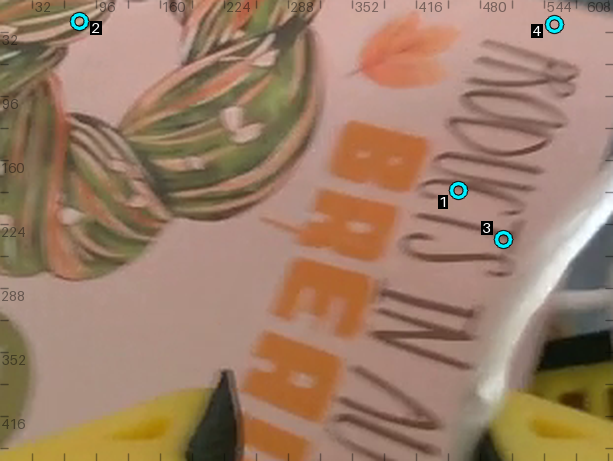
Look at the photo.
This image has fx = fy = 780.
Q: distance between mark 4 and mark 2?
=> Estimated: 5 inches.
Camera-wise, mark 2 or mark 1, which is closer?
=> Mark 1, by the look of it.
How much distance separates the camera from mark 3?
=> The depth is 6 inches.
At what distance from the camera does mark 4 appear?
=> That's 7 inches.
